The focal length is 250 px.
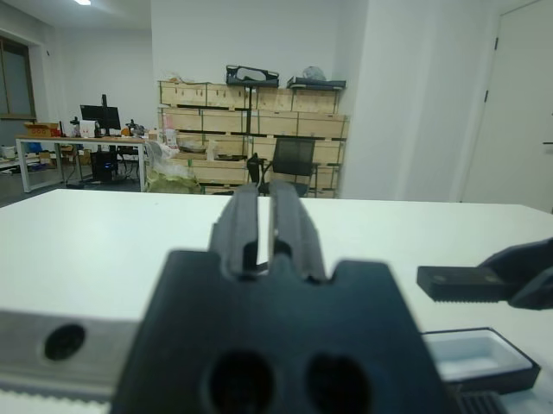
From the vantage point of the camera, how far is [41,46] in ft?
12.946

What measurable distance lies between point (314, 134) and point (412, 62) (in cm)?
109.9

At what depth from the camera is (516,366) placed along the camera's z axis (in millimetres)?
182

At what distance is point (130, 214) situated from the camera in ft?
1.725

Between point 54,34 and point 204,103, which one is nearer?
point 204,103

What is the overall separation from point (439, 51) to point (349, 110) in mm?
906

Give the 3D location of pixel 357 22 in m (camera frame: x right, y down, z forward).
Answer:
(0.916, -1.822, 2.472)

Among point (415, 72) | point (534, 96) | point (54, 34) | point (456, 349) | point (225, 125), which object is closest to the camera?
point (456, 349)

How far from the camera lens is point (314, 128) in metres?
2.810

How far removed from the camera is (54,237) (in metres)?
0.404

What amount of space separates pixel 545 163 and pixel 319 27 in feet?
8.563

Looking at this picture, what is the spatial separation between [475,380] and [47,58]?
5.882 meters

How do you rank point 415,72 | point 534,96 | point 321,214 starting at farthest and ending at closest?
point 415,72, point 534,96, point 321,214

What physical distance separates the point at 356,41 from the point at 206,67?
176.2cm

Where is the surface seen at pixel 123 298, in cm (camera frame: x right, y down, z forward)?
(-15.0, 9.7, 27.2)

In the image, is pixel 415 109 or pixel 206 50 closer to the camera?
pixel 415 109

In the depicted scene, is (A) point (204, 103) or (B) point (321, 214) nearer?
(B) point (321, 214)

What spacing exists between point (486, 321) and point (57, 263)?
508 mm

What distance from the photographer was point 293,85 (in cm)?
285.6

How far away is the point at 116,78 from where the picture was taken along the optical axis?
4.053 meters

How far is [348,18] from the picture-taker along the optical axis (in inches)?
105.34

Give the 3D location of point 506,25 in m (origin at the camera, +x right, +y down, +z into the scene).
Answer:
(1.992, -1.505, 1.964)

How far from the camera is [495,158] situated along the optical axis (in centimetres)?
207.2
